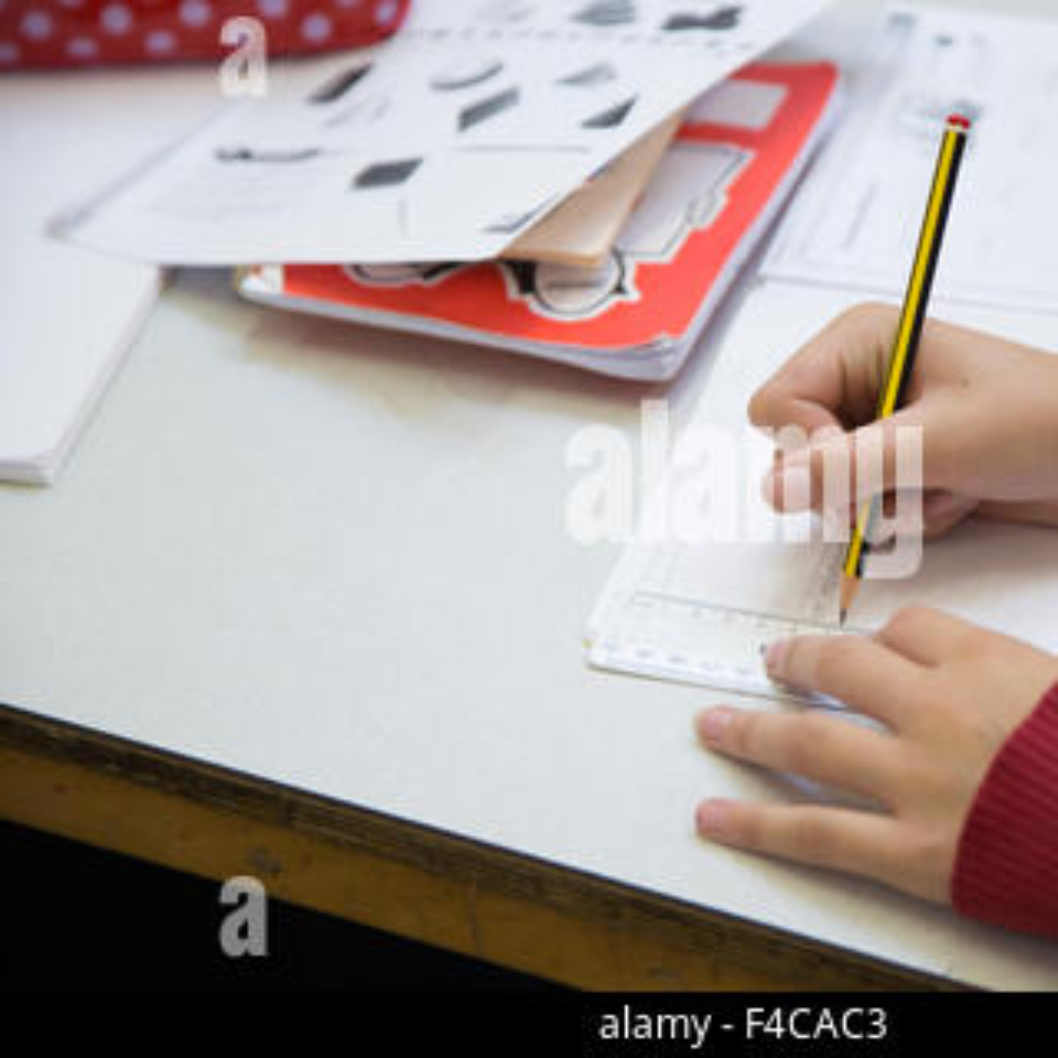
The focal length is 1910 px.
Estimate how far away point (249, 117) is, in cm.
76.9
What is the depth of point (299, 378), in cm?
68.4
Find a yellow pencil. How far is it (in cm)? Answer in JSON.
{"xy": [910, 335], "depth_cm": 57.8}
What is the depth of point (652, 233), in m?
0.70
